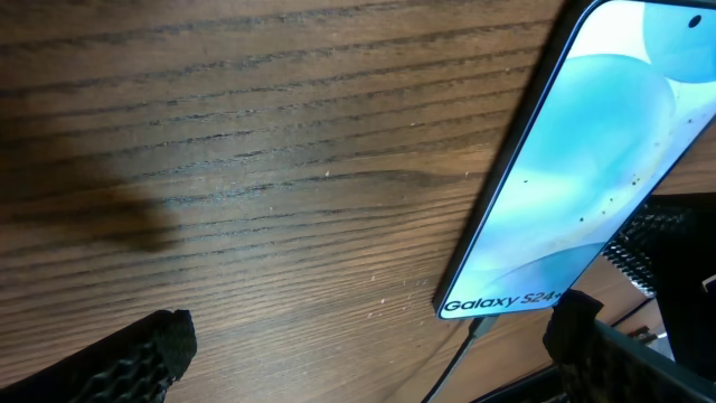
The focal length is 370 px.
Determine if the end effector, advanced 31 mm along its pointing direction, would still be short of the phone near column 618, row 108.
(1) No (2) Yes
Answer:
(2)
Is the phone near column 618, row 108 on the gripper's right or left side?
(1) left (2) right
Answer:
(2)
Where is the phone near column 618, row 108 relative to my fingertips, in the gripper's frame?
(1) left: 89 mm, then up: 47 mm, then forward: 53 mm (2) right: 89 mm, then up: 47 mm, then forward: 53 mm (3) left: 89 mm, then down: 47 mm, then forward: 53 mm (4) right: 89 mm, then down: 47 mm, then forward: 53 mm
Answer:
(2)
